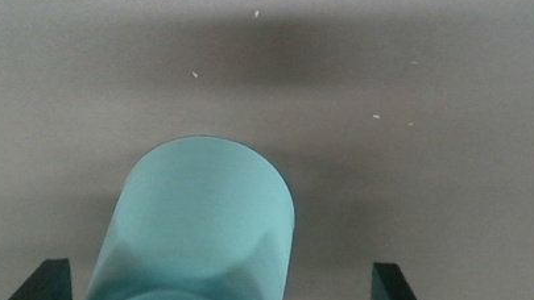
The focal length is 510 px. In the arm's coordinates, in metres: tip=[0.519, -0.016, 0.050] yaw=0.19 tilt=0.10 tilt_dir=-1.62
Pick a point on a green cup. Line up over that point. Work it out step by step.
Green cup: at (193, 279)
Where the gripper would land: (226, 275)
Offset right in the image ≈ -0.007 m
Offset up in the image ≈ 0.015 m
Image right, in the arm's axes = (cos(yaw), sin(yaw)) = (cos(0.19), sin(0.19)) = (0.982, 0.189)
Image up, in the arm's axes = (-sin(yaw), cos(yaw)) = (-0.189, 0.982)
Move = offset right · image right + offset up · image up = -0.007 · (0.982, 0.189) + 0.015 · (-0.189, 0.982) = (-0.010, 0.013) m
Target = tip + move = (0.519, -0.016) + (-0.010, 0.013) = (0.509, -0.003) m
Distance to move = √((-0.010)² + 0.013²) = 0.016 m
Already lined up (within 0.02 m)? 0.016 < 0.02, so yes
